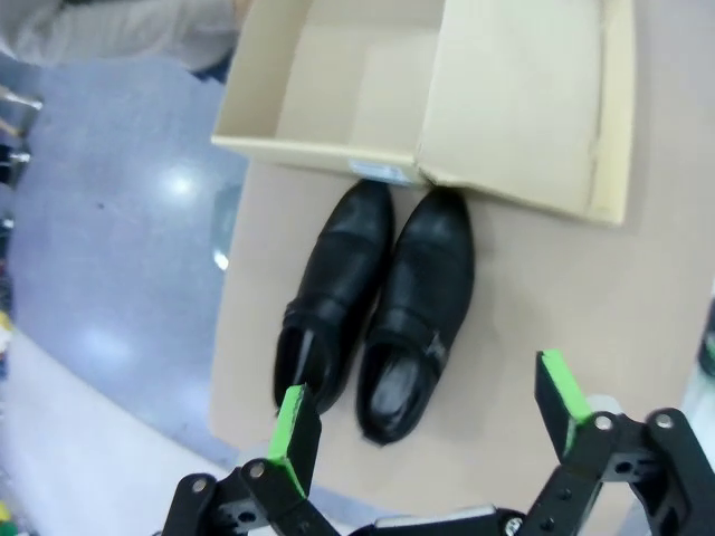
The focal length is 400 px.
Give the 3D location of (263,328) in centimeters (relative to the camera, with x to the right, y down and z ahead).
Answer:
(-13.1, 5.3, 50.1)

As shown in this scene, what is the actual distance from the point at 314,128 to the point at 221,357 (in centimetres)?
32.5

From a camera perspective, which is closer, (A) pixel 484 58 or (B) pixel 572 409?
(B) pixel 572 409

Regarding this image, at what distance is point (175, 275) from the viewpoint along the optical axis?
1.62 m

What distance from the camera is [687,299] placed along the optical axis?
13.74 inches

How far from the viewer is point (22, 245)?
2.05 metres

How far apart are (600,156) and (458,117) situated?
185 millimetres

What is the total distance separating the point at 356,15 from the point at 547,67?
9.98 inches

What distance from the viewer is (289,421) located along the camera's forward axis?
0.11 metres

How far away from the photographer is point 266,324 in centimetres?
50.0

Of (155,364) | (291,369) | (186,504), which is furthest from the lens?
(155,364)

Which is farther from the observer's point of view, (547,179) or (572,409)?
(547,179)

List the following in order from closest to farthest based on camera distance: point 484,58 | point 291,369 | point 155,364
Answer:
point 484,58 → point 291,369 → point 155,364

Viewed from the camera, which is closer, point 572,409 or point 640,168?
point 572,409

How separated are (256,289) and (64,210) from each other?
2.16 metres

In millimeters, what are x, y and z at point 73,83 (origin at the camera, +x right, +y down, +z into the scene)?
(-1851, -1291, 1836)

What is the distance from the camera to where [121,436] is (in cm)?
180.0

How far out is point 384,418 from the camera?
1.244 feet

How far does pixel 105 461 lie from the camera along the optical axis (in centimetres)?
186.6

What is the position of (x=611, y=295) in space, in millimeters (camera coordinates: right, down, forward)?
(263, 9, 378)

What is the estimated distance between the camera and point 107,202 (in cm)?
173.6

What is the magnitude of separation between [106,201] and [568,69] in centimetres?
208.4

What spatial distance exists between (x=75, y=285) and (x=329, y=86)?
2138 millimetres
